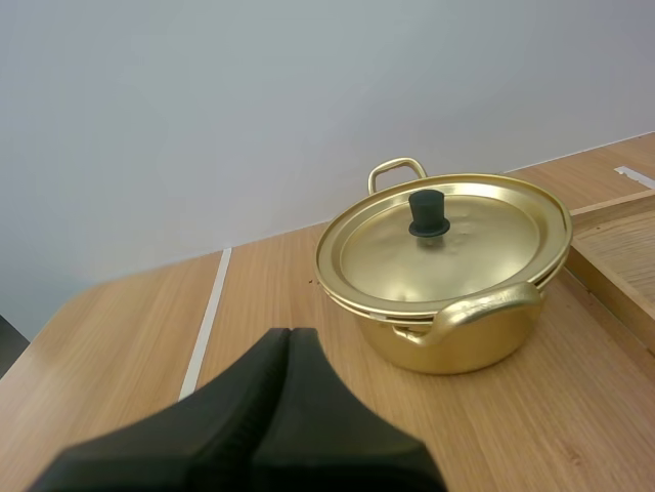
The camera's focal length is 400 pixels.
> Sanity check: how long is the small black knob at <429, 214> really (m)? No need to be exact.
0.03 meters
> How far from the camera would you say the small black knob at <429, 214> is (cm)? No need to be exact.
26 centimeters
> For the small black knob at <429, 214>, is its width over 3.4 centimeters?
no
